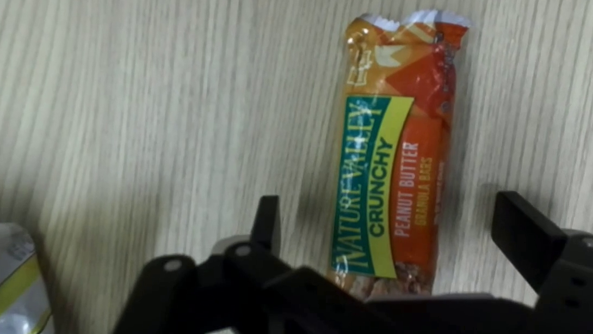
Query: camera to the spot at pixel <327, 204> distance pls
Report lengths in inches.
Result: 6.9 in.
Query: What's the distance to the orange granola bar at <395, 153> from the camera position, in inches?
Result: 5.5 in.
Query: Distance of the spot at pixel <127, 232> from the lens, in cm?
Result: 19.3 cm.
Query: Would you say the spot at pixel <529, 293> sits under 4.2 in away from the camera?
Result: No.
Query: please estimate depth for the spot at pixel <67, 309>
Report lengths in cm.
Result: 20.3 cm.
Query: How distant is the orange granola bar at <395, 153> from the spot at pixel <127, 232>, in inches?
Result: 5.2 in.
